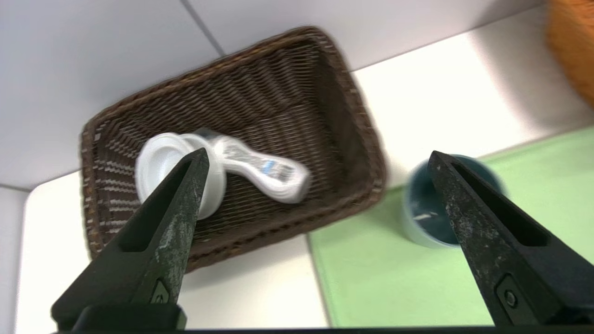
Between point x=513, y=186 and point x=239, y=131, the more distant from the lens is point x=239, y=131.
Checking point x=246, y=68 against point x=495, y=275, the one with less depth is point x=495, y=275.
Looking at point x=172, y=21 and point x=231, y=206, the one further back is point x=231, y=206.
